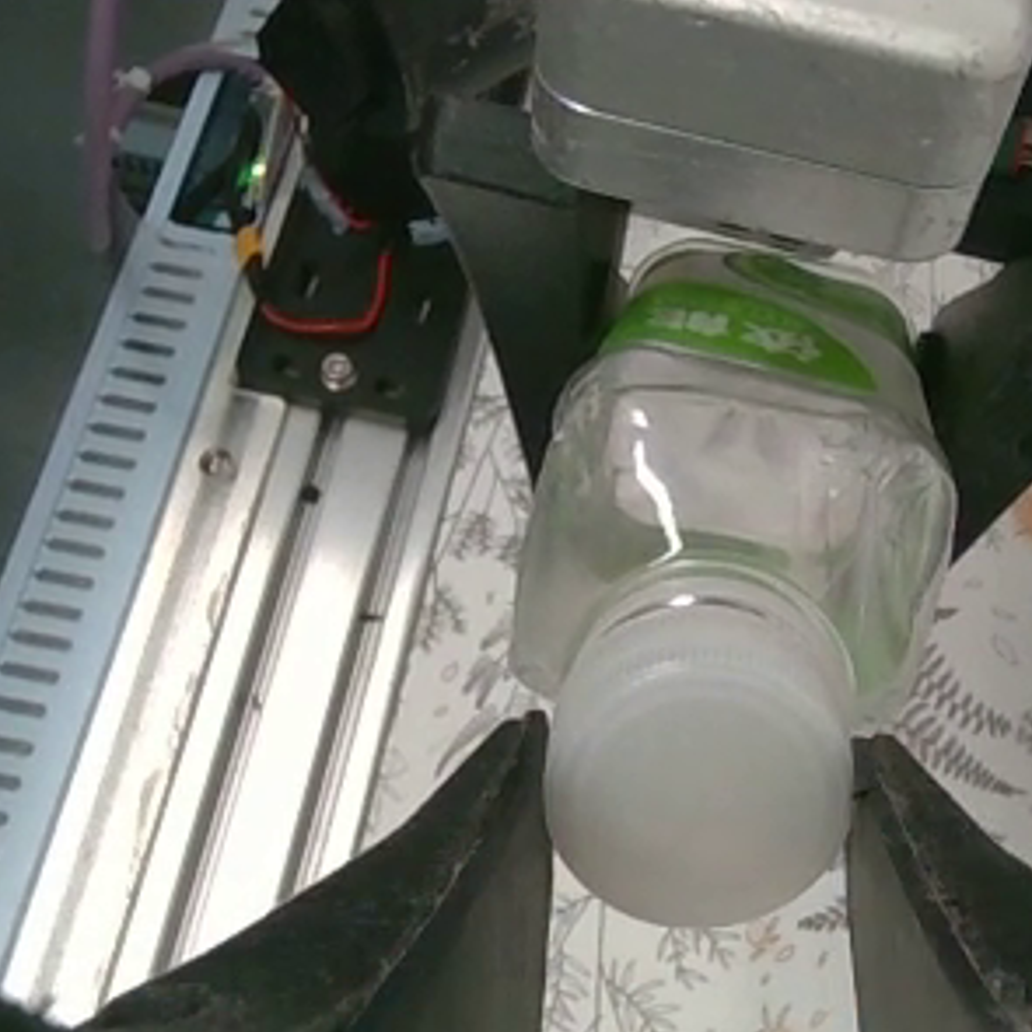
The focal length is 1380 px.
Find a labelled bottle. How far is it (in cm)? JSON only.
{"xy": [739, 529], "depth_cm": 16.9}
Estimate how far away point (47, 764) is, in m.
0.419
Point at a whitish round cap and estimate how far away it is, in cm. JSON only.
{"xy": [701, 750], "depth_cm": 13.6}
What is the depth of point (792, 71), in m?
0.113
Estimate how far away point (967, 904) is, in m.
0.095
